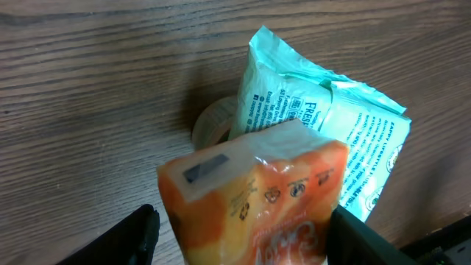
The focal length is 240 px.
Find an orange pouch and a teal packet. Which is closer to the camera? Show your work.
Orange pouch: at (251, 191), depth ≈ 5.9 cm
Teal packet: at (290, 90), depth ≈ 8.1 cm
Compare the depths: 5.9 < 8.1
Closer: orange pouch
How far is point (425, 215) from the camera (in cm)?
33.8
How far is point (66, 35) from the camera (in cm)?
14.2
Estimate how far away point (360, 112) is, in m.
0.085
